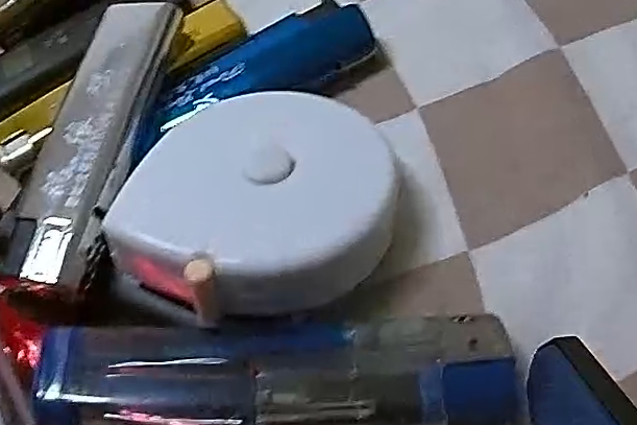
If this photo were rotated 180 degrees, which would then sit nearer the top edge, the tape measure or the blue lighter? The blue lighter.
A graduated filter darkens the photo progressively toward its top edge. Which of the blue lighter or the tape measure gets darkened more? The tape measure.
